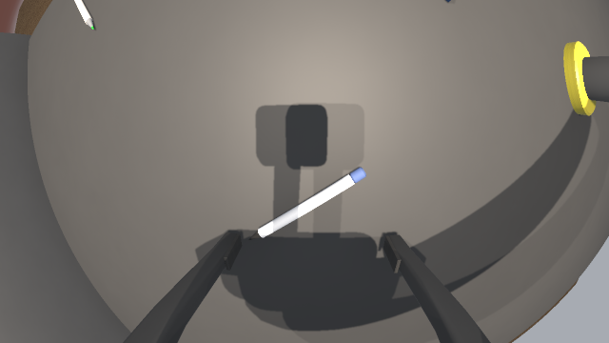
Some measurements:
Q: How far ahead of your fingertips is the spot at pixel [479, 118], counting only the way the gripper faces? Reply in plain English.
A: The approach-axis offset between the TCP and the spot at pixel [479, 118] is 1.0 cm.
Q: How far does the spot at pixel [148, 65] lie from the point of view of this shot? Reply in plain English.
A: The distance between the lens and the spot at pixel [148, 65] is 12.0 cm.
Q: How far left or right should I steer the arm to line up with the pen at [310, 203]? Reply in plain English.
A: In the left-right direction, the pen at [310, 203] is displaced from the claw by 0.2 cm to the left.
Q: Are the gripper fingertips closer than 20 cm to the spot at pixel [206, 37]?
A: Yes.
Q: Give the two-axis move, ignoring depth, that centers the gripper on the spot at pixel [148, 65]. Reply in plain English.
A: The alignment correction needed for the spot at pixel [148, 65] in the gripper frame is 12.1 cm to the left and 12.8 cm up.
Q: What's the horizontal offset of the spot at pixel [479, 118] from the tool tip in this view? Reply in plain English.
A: The side offset from the fingertips to the spot at pixel [479, 118] works out to 12.1 cm to the right.
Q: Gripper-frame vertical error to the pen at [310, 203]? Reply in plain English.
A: In the end effector frame, the vertical misalignment between the approach axis and the pen at [310, 203] is 3.0 cm up.
